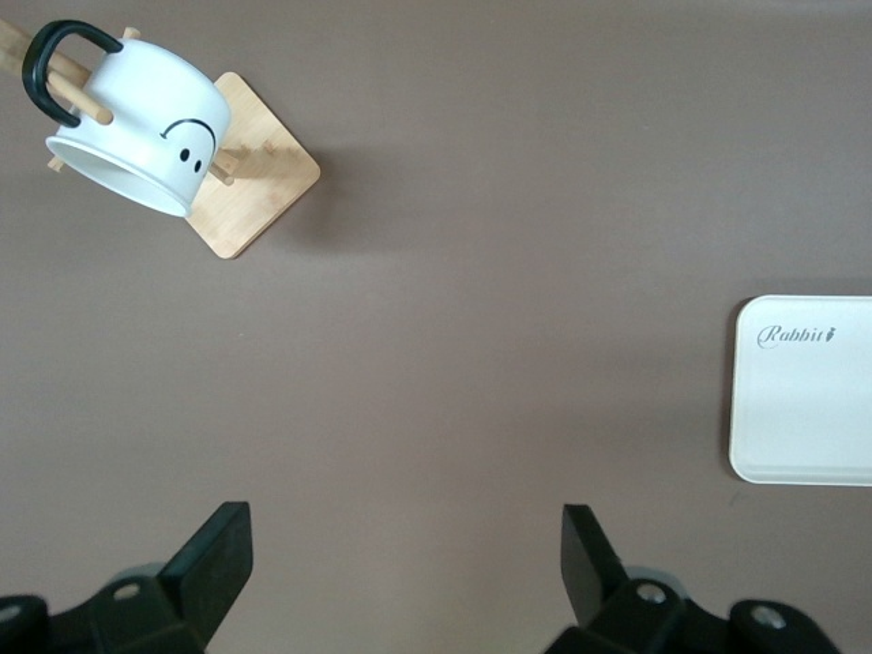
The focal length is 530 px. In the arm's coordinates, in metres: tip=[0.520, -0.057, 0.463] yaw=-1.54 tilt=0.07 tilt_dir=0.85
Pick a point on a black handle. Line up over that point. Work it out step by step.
Black handle: pixel (34, 68)
Spot straight below the gripper: (451, 368)
Gap right in the picture ≈ -0.230 m
Gap up in the picture ≈ 0.214 m
Picture right, in the arm's axes = (cos(yaw), sin(yaw)) = (cos(-1.54), sin(-1.54)) = (0.031, -1.000)
Picture up, in the arm's axes = (-sin(yaw), cos(yaw)) = (1.000, 0.031)
Move = gap right · picture right + gap up · picture up = -0.230 · (0.031, -1.000) + 0.214 · (1.000, 0.031) = (0.207, 0.237) m
New position = tip + move = (0.520, -0.057) + (0.207, 0.237) = (0.727, 0.180) m
Length of the move = √(0.207² + 0.237²) = 0.315 m
Lined up to begin with (within 0.02 m)? 0.315 ≥ 0.02, so no
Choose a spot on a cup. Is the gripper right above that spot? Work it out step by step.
Cup: pixel (153, 156)
Spot straight below the gripper: (451, 368)
Gap right in the picture ≈ -0.184 m
Gap up in the picture ≈ 0.174 m
Picture right, in the arm's axes = (cos(yaw), sin(yaw)) = (cos(-1.54), sin(-1.54)) = (0.031, -1.000)
Picture up, in the arm's axes = (-sin(yaw), cos(yaw)) = (1.000, 0.031)
Move = gap right · picture right + gap up · picture up = -0.184 · (0.031, -1.000) + 0.174 · (1.000, 0.031) = (0.168, 0.189) m
New position = tip + move = (0.520, -0.057) + (0.168, 0.189) = (0.688, 0.132) m
Length of the move = √(0.168² + 0.189²) = 0.253 m
Lined up (within 0.02 m)? 0.253 ≥ 0.02, so no
